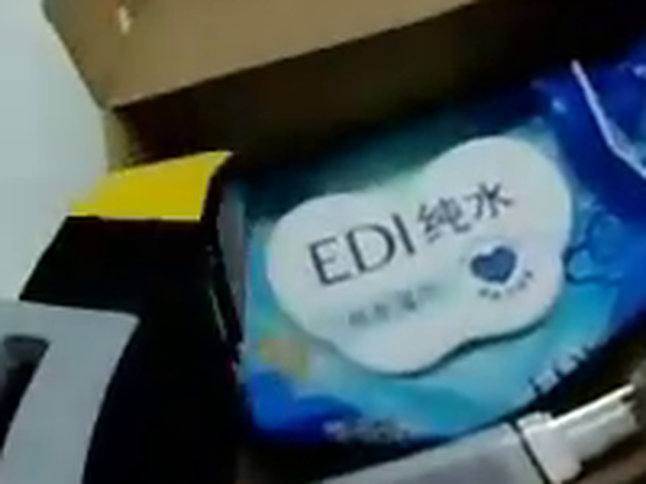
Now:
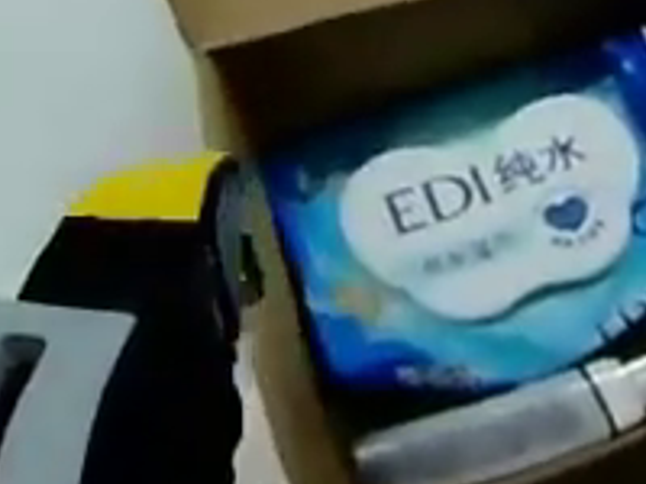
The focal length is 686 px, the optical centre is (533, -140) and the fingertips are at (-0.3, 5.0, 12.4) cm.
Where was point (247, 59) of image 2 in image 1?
[162, 109]
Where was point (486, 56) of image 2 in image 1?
[410, 96]
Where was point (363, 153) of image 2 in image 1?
[287, 200]
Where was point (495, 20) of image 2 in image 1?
[423, 55]
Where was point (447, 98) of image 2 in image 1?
[369, 143]
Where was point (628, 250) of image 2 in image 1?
[559, 300]
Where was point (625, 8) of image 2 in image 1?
[555, 42]
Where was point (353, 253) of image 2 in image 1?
[278, 303]
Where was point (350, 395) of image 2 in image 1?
[278, 450]
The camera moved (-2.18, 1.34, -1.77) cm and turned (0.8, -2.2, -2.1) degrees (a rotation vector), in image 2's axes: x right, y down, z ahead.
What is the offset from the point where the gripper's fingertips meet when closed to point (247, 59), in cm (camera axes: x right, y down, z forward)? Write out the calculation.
Same point in image 1: (162, 109)
Lens distortion: too large to triangulate
Depth by eye ≈ 20.5 cm
Right of the camera ≈ -9.4 cm
Down from the camera ≈ 6.6 cm
Offset = (right, down, depth) - fingertips = (-9.4, 6.6, 20.5) - (-0.3, 5.0, 12.4) = (-9.1, 1.6, 8.1) cm
Would closing now pinch that exact spot? no
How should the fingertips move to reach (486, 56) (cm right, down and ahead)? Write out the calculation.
Same point in image 1: (410, 96)
Lens distortion: too large to triangulate
Depth by eye ≈ 25.2 cm
Right of the camera ≈ -1.8 cm
Down from the camera ≈ 7.4 cm
Offset = (right, down, depth) - fingertips = (-1.8, 7.4, 25.2) - (-0.3, 5.0, 12.4) = (-1.5, 2.4, 12.8) cm
Would closing now pinch that exact spot? no
